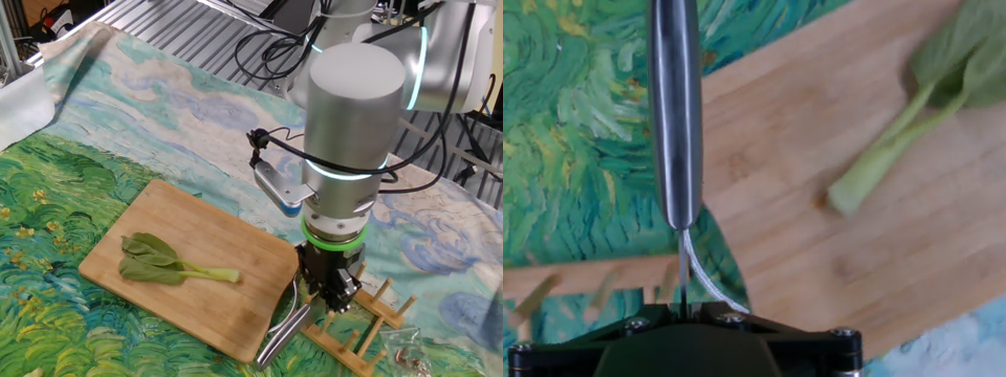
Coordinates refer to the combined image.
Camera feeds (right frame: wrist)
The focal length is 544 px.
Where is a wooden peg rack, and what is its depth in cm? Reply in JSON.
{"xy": [541, 287], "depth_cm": 35.5}
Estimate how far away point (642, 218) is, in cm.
39.0
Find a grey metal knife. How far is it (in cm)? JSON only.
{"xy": [675, 98], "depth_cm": 15.9}
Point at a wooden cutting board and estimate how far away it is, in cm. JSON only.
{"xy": [806, 160], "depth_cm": 37.0}
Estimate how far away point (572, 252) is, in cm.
39.4
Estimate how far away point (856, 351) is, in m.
0.123
